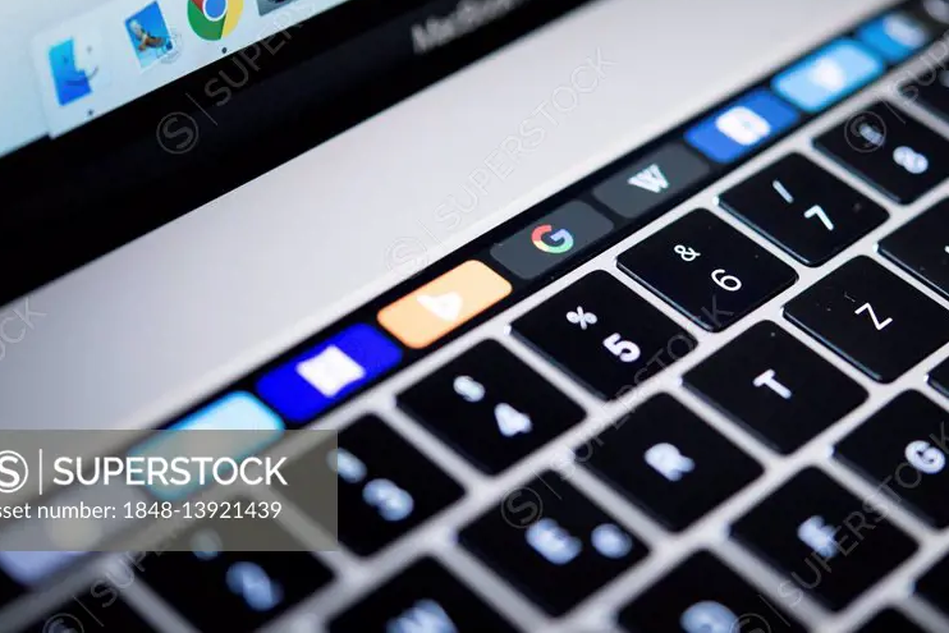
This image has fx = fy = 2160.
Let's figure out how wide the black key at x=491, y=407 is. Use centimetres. 1.5
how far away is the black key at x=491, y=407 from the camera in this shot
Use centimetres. 25.9
